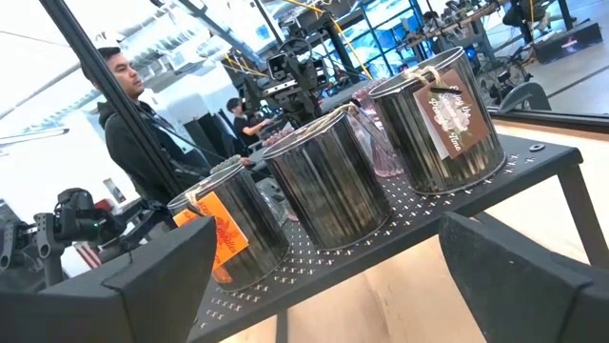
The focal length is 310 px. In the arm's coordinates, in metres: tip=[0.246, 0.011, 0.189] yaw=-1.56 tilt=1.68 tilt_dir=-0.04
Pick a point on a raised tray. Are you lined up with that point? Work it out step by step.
Raised tray: pixel (400, 239)
Where the gripper would land if lowered vertically: below the picture
Error right in the picture: about 0.026 m
Error up in the picture: about 0.093 m
Picture right, in the arm's axes = (cos(yaw), sin(yaw)) = (cos(-1.56), sin(-1.56)) = (0.011, -1.000)
Picture up, in the arm's axes = (-sin(yaw), cos(yaw)) = (1.000, 0.011)
Move = error right * picture right + error up * picture up = 0.026 * (0.011, -1.000) + 0.093 * (1.000, 0.011) = (0.093, -0.025) m
New position = tip + move = (0.246, 0.011) + (0.093, -0.025) = (0.339, -0.014) m
Distance to move = sqrt(0.093^2 + (-0.025)^2) = 0.096 m
Lined up (within 0.02 m)? 0.096 >= 0.02, so no
